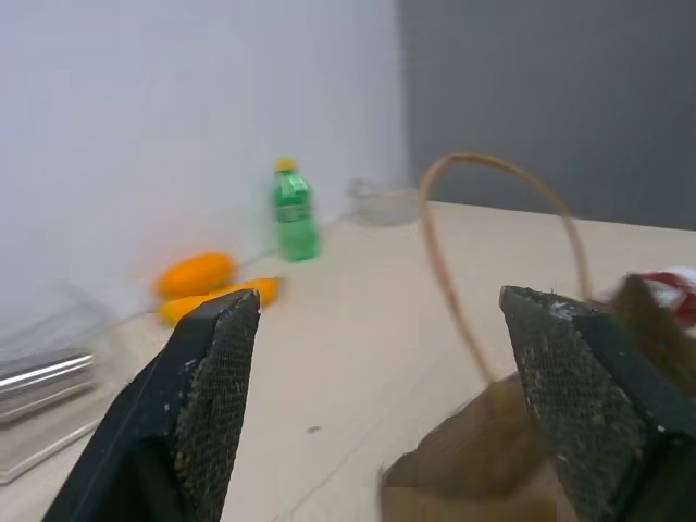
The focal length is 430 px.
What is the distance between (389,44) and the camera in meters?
0.838

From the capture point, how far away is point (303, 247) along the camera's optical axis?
0.693 m

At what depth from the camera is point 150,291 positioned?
0.591 metres

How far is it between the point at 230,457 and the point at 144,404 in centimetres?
2.6

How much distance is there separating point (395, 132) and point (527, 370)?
33.85 inches

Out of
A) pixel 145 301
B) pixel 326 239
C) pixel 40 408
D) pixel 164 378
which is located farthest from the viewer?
pixel 326 239

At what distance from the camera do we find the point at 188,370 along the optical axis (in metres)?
0.065

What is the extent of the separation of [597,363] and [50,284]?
22.89 inches

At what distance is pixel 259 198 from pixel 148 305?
0.238m

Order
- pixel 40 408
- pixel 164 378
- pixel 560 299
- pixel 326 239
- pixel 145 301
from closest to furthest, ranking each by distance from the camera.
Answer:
pixel 164 378
pixel 560 299
pixel 40 408
pixel 145 301
pixel 326 239

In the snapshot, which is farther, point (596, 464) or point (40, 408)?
point (40, 408)

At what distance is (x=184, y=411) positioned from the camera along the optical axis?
60 mm

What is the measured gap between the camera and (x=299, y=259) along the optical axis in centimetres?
69.9

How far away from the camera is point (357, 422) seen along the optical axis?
0.354m

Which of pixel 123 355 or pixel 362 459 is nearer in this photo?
pixel 362 459

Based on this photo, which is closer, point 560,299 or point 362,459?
point 560,299

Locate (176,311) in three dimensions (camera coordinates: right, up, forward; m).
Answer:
(-0.217, -0.061, 0.535)

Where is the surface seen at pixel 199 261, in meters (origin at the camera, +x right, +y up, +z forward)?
(-0.212, 0.002, 0.604)

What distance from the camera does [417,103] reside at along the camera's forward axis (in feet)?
2.892

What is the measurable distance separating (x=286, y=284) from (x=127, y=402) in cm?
56.2

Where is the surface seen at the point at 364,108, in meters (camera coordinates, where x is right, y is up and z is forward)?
(0.029, 0.301, 0.829)

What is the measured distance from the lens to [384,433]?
0.340 m

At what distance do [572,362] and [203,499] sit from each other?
0.064 meters
